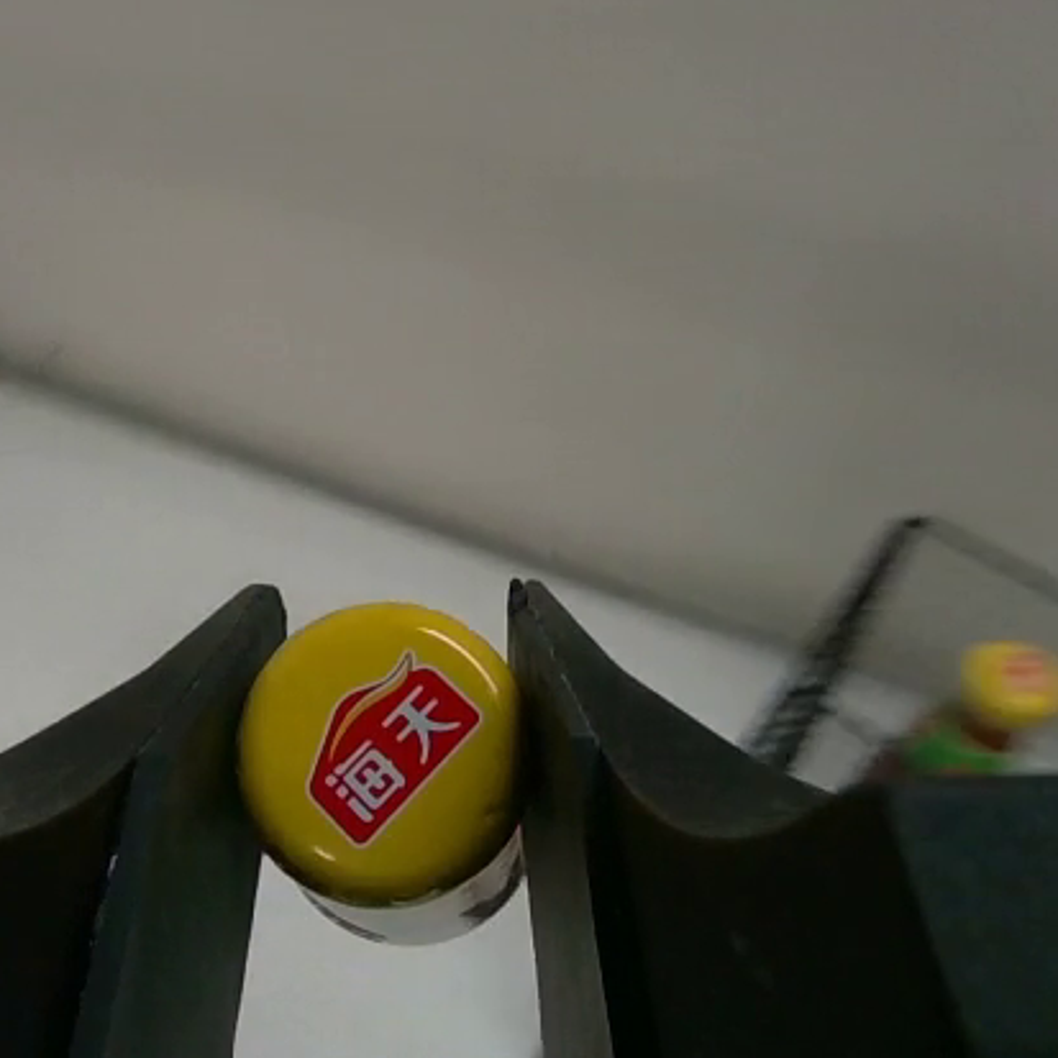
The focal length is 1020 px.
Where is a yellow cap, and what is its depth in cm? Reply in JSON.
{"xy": [380, 728], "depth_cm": 10.8}
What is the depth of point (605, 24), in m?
0.49
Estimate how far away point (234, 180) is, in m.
0.65
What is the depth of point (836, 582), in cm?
63.9
